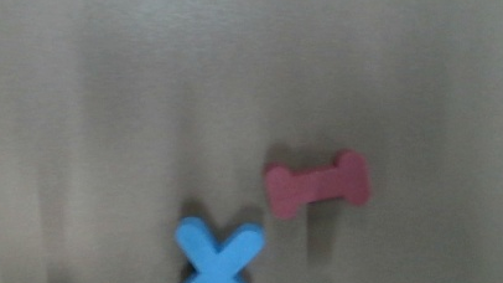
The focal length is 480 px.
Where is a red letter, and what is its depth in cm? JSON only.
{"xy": [317, 183], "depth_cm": 15.4}
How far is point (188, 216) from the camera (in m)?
0.164
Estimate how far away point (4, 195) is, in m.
0.165
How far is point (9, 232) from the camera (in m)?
0.167
